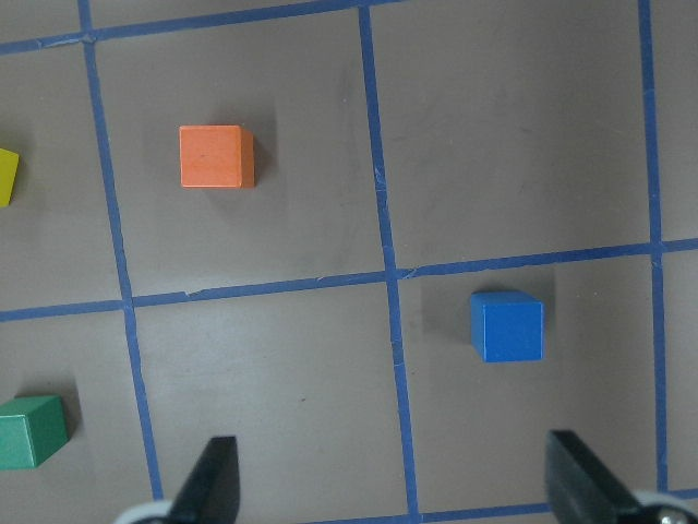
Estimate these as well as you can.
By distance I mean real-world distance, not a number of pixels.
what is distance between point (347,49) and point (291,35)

I'd say 1.9 in.

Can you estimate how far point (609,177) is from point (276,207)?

Around 11.5 in.

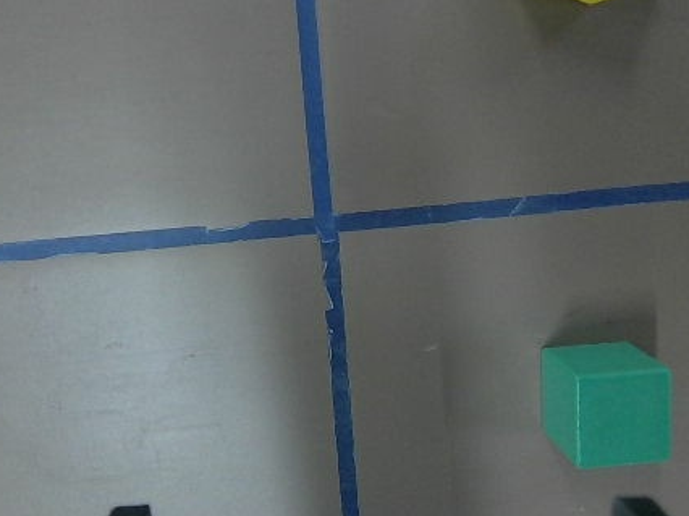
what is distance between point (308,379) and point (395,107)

I'd say 6.0 in.

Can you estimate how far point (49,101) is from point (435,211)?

Around 8.1 in.

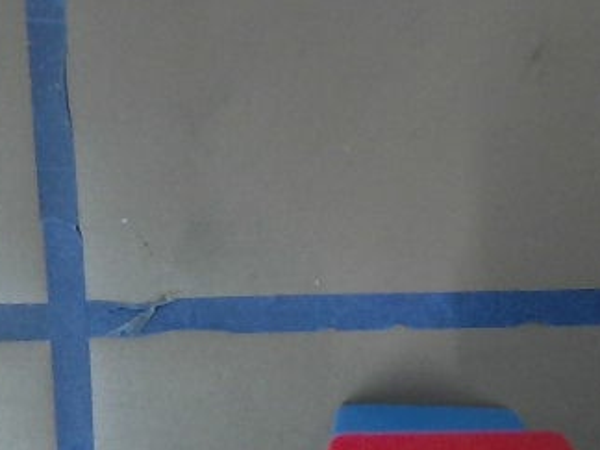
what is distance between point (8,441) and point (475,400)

I'd say 4.9 in.

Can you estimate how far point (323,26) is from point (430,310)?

Around 3.1 in.

